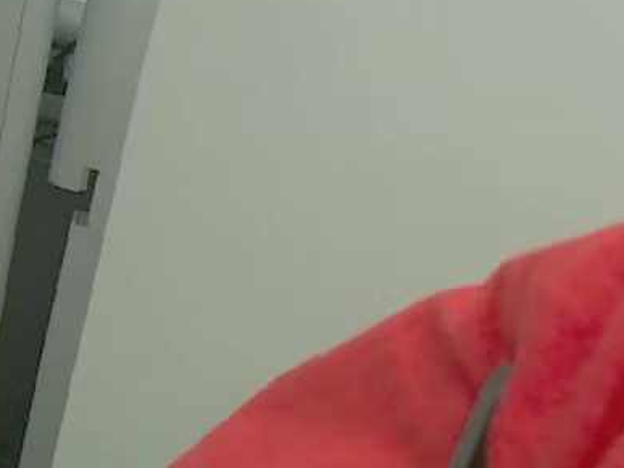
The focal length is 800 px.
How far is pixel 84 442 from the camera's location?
560mm

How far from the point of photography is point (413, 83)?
1.775ft

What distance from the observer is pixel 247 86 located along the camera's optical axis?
518 millimetres

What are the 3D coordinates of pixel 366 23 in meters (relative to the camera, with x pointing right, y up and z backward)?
(0.035, 0.129, -0.524)

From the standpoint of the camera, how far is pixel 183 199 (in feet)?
1.736

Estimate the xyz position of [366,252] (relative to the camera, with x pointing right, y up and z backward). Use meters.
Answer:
(0.037, -0.013, -0.568)

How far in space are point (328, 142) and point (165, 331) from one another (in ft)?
0.524

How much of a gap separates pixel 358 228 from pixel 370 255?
22mm

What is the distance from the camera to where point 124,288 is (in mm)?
536

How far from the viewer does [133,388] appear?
1.823 ft

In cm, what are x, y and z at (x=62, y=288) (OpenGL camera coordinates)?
(-14.4, -3.5, -52.8)

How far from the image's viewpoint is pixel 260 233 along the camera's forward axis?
1.795ft

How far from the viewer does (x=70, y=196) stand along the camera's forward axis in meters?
0.516

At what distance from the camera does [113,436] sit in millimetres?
563
